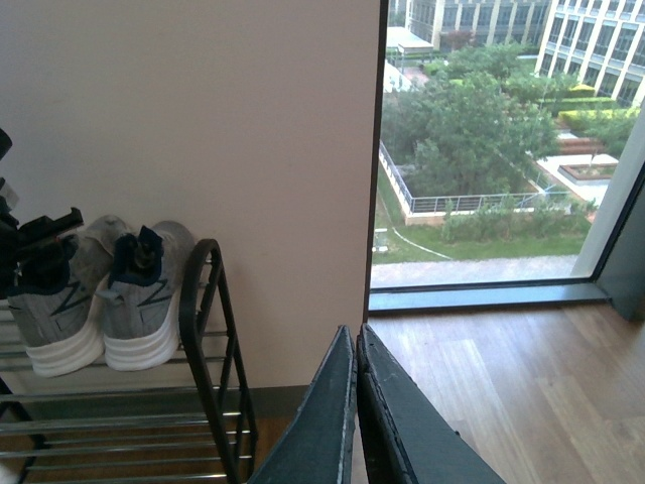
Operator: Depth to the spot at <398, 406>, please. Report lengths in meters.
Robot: 0.071 meters.
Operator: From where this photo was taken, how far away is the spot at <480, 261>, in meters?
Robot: 1.237 meters.
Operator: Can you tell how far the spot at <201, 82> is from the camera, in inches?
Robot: 20.9 inches.
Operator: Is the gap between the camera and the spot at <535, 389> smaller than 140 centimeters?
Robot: Yes.
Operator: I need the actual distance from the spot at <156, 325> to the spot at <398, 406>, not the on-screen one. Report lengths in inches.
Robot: 16.8 inches.
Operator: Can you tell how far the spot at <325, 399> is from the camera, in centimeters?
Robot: 7.2 centimeters.
